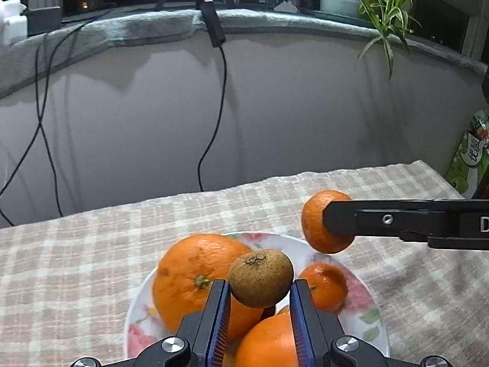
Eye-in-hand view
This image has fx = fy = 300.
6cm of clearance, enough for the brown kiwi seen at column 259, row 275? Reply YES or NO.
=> YES.
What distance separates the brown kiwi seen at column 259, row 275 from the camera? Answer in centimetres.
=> 11.6cm.
